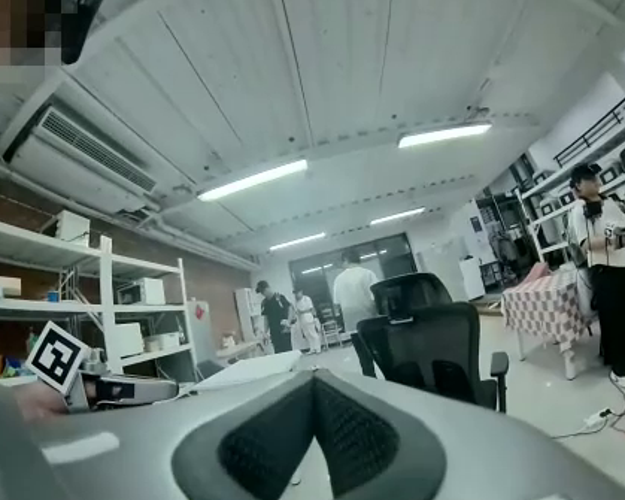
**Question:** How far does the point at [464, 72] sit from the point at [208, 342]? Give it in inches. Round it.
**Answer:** 165 in

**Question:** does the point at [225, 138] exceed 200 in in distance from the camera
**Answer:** no

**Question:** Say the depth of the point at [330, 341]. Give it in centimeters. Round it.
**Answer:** 513 cm

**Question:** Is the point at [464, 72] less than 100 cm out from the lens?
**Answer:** no

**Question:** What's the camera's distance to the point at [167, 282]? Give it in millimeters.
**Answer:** 2705 mm

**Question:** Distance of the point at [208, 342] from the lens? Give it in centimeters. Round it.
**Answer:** 254 cm

